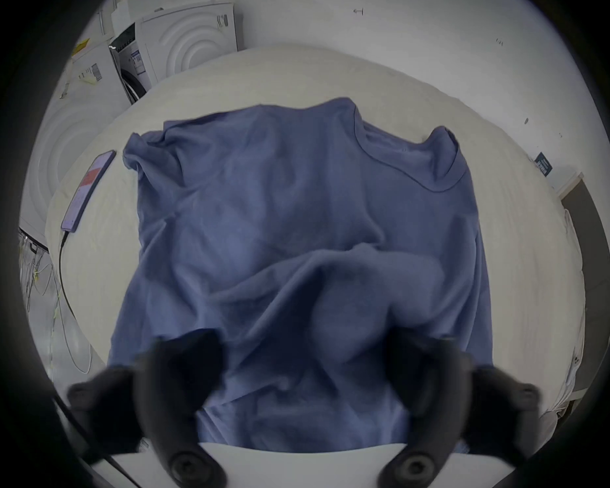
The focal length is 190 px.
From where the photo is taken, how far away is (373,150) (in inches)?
7.67

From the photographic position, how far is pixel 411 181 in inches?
7.01

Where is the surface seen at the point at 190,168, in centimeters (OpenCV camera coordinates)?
(-12.1, -8.0, 16.4)

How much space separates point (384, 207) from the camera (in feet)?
0.538

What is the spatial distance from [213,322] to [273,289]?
0.053m

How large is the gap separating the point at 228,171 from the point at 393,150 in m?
0.196

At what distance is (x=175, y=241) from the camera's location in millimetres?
148

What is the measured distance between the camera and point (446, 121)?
28.7cm

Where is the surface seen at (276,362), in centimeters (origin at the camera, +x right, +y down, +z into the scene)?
(-2.0, 8.2, 11.0)

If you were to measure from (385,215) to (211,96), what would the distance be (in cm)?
36.6

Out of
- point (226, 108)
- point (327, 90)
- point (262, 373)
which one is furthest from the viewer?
point (327, 90)

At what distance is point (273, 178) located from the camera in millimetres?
162

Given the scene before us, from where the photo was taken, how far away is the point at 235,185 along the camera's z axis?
6.19 inches

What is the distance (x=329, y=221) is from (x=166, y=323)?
0.171 meters

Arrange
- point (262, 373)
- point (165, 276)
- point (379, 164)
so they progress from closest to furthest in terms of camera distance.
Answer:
point (262, 373)
point (165, 276)
point (379, 164)

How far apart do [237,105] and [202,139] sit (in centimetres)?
11.2

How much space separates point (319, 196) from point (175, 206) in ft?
0.470

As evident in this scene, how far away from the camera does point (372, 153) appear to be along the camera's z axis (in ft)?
0.634

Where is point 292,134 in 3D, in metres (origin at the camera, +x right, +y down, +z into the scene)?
(-0.014, -0.126, 0.191)

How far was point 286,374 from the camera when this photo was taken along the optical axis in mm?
108

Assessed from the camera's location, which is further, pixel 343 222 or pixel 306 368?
pixel 343 222

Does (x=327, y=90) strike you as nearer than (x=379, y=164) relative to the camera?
No
